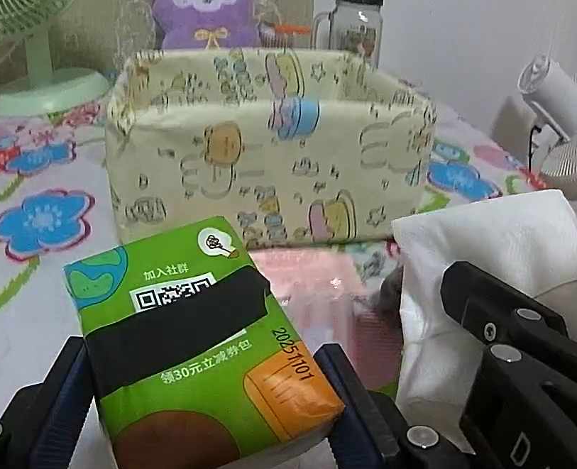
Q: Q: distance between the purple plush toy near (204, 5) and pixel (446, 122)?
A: 35.3 centimetres
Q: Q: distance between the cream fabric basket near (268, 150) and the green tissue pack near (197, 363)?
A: 15.9 centimetres
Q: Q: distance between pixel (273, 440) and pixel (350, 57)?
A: 34.6 centimetres
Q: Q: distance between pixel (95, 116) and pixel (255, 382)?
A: 46.5 centimetres
